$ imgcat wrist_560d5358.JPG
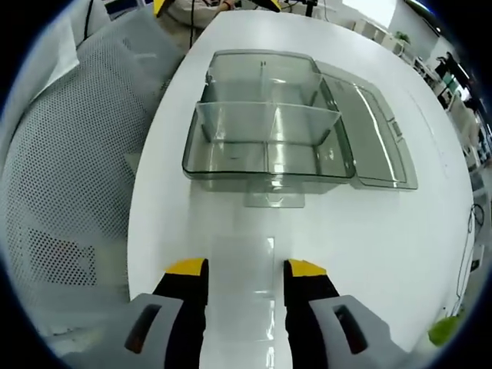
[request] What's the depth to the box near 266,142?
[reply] ~15.0 cm
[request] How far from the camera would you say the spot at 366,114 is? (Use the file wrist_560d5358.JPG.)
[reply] ~13.9 cm
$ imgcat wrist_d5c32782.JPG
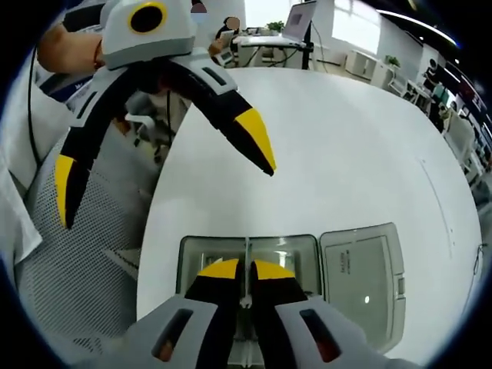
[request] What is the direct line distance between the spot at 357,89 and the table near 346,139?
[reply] ~37.9 cm
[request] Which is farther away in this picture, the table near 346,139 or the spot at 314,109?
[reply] the spot at 314,109
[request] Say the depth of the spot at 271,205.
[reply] ~19.1 cm
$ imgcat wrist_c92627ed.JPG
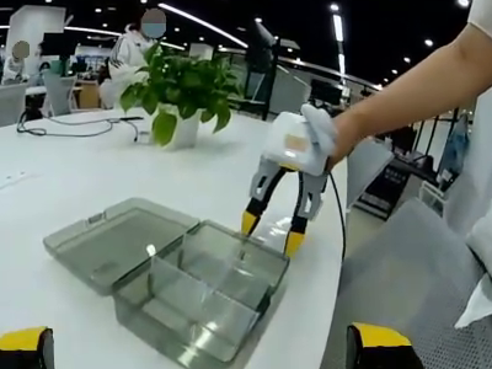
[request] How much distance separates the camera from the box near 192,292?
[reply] ~22.4 cm
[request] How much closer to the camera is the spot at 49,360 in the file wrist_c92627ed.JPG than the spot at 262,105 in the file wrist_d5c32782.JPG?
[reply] 26.0 cm
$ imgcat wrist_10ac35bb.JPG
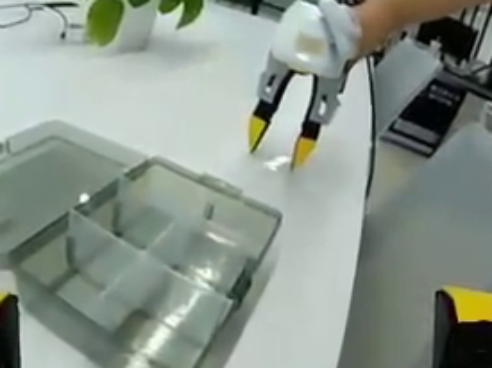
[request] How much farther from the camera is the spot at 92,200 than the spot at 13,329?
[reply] ~15.2 cm
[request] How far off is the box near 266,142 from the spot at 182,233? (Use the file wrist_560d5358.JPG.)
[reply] ~11.3 cm
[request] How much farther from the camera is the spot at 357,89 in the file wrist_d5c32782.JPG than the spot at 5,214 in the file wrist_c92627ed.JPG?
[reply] 15.0 cm
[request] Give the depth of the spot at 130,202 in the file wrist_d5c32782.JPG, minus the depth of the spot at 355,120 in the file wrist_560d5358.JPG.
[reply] 5.2 cm
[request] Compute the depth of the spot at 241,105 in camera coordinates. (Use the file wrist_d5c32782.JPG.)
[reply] ~10.6 cm
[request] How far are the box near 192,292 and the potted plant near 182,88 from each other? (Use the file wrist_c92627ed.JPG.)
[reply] ~56.5 cm
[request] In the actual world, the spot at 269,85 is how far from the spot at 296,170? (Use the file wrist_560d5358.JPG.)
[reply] ~12.0 cm
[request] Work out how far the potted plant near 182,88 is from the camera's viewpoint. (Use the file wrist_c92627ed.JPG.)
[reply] ~64.7 cm
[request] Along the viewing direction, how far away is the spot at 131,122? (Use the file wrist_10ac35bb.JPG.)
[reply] ~44.0 cm
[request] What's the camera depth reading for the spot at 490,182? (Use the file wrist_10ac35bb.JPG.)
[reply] ~27.4 cm
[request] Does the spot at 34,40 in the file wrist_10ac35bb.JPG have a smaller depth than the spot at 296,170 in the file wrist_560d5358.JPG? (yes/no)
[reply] no
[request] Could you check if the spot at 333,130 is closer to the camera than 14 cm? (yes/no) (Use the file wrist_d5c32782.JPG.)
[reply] no
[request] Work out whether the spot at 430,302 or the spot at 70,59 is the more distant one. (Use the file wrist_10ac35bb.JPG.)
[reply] the spot at 70,59
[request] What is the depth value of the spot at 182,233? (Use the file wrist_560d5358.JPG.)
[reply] ~12.8 cm
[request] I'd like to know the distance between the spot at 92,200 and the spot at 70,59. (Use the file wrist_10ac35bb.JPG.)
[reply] ~43.5 cm
